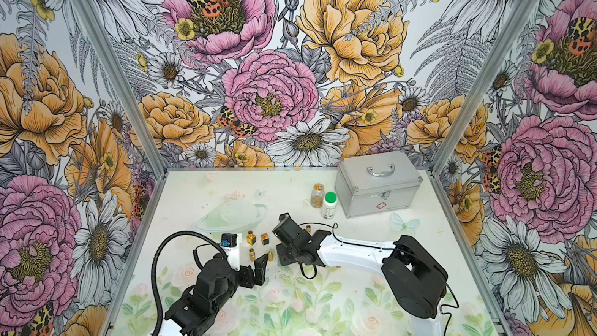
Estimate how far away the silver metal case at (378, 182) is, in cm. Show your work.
Endpoints: (374, 152), (382, 211)
True span ≈ 21.7 cm
Span in the image = √((382 − 374)² + (211 − 152)²) = 60 px
Focal length ≈ 290 px
Depth = focal length × true span ÷ span in the image = 290 × 21.7 ÷ 60 = 104.9 cm
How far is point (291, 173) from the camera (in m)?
1.264
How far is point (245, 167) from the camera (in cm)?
128.3
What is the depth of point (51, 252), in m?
0.691
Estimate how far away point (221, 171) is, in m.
1.268
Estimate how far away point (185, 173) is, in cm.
125.1
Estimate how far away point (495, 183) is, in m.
0.926
